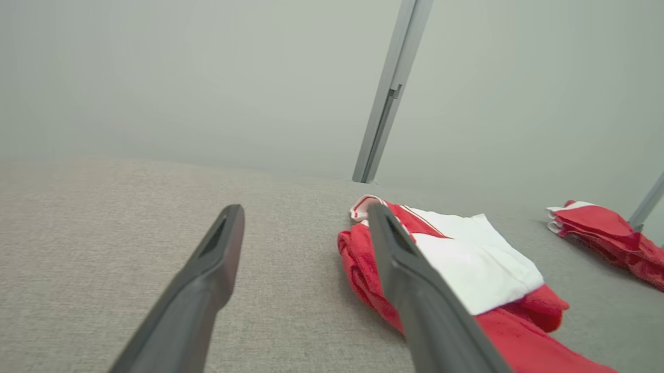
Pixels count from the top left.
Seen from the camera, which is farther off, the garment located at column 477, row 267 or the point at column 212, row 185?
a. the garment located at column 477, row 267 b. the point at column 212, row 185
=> b.
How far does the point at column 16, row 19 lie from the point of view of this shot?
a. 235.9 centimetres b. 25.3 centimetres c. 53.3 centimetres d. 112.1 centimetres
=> c.
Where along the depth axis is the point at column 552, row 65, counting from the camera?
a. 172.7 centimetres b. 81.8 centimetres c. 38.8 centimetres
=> b.
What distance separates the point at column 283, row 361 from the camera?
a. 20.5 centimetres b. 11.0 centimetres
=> a.
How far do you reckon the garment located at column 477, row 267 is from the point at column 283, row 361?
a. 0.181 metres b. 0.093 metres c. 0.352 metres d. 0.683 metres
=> a.
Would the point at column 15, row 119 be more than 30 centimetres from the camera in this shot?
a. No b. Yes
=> b.
